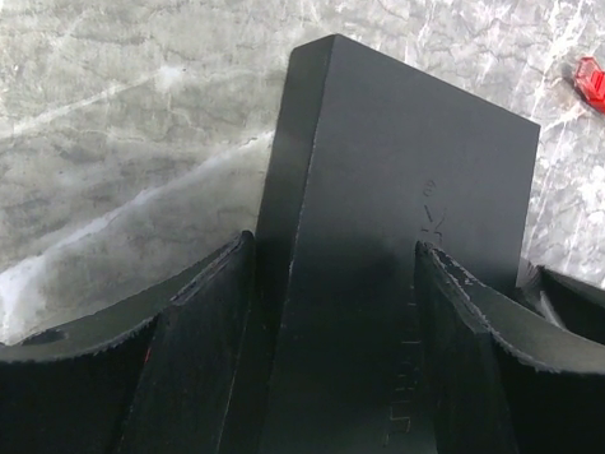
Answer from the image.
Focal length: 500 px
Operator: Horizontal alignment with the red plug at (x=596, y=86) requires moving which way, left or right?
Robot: Right
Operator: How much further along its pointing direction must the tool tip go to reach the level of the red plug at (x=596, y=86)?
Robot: 11.1 cm
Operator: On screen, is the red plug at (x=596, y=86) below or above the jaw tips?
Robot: Above
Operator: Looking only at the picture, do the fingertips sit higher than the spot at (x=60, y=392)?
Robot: Yes
